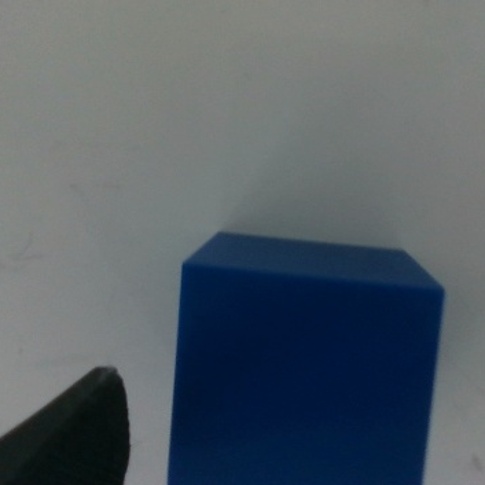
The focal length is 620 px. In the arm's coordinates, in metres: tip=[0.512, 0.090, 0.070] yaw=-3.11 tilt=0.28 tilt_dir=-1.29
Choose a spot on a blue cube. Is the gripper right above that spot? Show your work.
Blue cube: pixel (307, 360)
Going straight down, the gripper lands at: (318, 380)
Error right in the image ≈ -0.003 m
Error up in the image ≈ 0.004 m
Image right, in the arm's axes = (cos(yaw), sin(yaw)) = (cos(-3.11), sin(-3.11)) = (-1.000, -0.032)
Image up, in the arm's axes = (-sin(yaw), cos(yaw)) = (0.032, -1.000)
Move = error right × image right + error up × image up = -0.003 × (-1.000, -0.032) + 0.004 × (0.032, -1.000) = (0.003, -0.004) m
New position = tip + move = (0.512, 0.090) + (0.003, -0.004) = (0.515, 0.086) m
Length of the move = √(0.003² + (-0.004)²) = 0.005 m
Lined up (within 0.02 m)? 0.005 < 0.02, so yes
